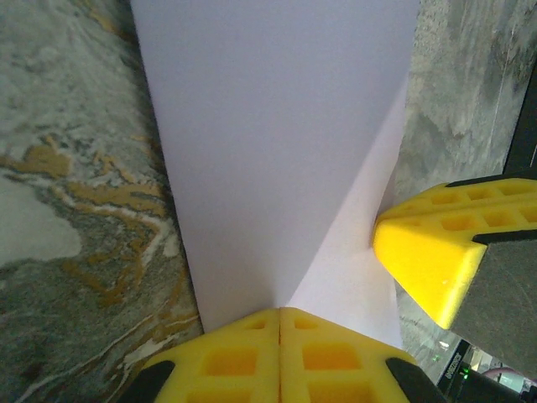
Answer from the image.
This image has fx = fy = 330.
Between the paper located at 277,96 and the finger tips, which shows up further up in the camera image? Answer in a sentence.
In the camera image, the paper located at 277,96 appears further up.
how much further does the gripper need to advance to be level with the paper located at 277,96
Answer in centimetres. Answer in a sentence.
Along where the gripper points, the separation between its tips and the paper located at 277,96 is 0.9 cm.
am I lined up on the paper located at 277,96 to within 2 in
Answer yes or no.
no
